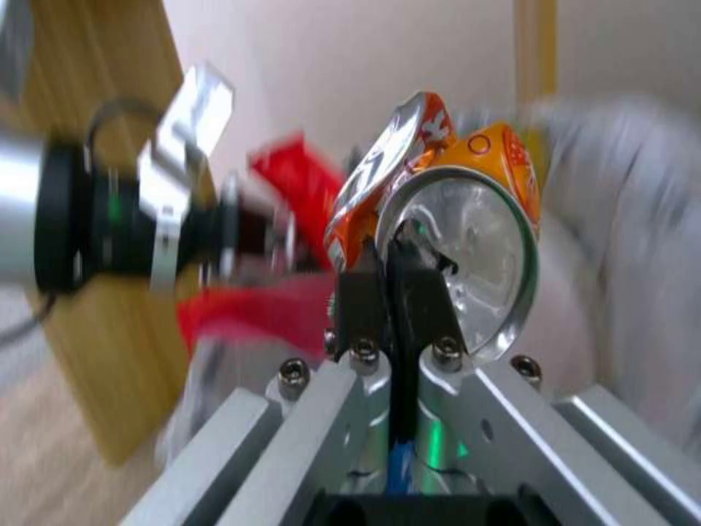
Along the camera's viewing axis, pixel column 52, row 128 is 48.9 cm out.
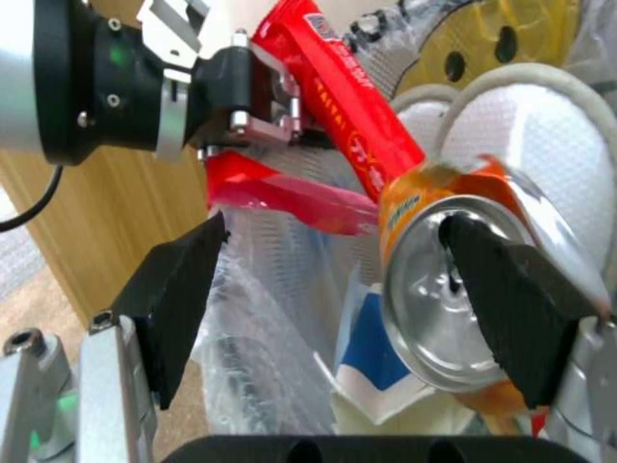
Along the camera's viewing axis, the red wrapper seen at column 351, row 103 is 17.9 cm out.
